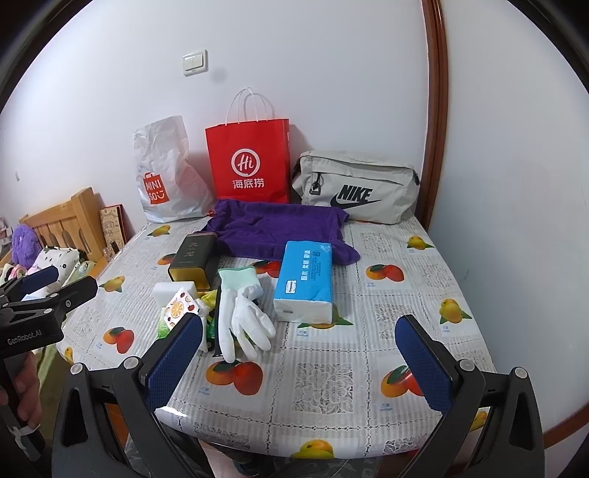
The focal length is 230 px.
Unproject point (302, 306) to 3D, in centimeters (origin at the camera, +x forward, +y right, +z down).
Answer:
(33.6, 0.4, 8.6)

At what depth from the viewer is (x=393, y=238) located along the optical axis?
55.9 cm

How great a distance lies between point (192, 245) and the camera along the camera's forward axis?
0.43m

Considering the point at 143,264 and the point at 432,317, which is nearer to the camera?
the point at 432,317

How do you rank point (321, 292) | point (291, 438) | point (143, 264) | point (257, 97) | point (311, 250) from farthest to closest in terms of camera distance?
point (257, 97) > point (143, 264) > point (311, 250) > point (321, 292) > point (291, 438)

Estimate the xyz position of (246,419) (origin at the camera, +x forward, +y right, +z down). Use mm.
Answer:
(223, -66, 214)

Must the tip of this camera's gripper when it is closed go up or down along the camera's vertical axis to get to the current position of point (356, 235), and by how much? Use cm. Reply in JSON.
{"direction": "up", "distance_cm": 7.5}

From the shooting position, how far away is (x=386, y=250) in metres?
0.52

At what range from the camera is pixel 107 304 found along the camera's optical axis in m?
0.36

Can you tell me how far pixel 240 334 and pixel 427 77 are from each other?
2.983 ft

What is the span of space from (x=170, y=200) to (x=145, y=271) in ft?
0.78

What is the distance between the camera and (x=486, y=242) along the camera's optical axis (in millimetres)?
448

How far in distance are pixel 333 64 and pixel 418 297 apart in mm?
697

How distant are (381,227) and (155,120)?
34.21 inches

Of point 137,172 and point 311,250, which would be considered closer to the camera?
point 311,250

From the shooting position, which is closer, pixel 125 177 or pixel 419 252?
pixel 419 252

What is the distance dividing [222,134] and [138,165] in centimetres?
27.8

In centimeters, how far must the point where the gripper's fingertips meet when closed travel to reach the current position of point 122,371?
9.9

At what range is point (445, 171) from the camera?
2.044 ft

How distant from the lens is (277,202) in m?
0.68

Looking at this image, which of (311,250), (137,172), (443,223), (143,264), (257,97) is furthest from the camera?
(443,223)

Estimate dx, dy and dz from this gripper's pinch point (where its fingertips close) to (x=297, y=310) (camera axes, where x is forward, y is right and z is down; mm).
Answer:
(213, -3, 57)

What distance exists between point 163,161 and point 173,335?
24.38 inches

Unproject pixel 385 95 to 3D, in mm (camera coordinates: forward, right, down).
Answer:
(575, 282, -506)

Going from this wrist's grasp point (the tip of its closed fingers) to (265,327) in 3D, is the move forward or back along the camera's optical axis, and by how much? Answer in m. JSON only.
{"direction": "forward", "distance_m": 0.184}

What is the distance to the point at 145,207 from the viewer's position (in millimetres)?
623

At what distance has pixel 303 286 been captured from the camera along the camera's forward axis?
0.35 meters
